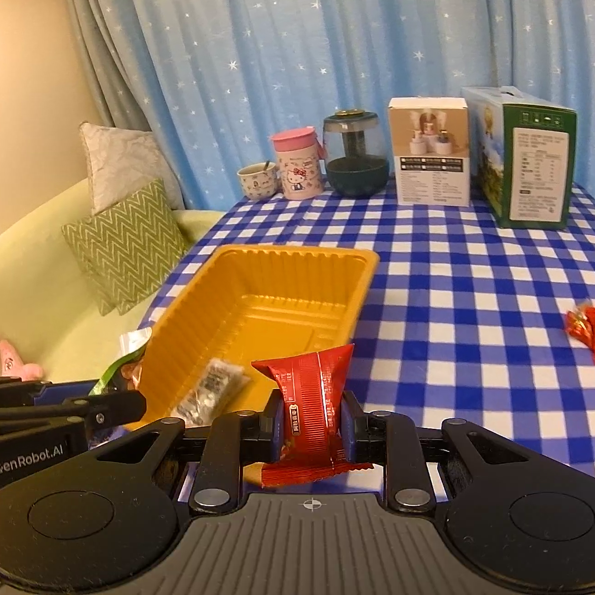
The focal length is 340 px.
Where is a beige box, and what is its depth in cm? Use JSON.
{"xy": [428, 129], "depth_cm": 48.3}
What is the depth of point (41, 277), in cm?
97.7
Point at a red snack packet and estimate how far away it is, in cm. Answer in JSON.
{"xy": [311, 381], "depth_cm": 13.8}
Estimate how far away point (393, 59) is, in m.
0.66
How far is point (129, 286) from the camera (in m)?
1.12
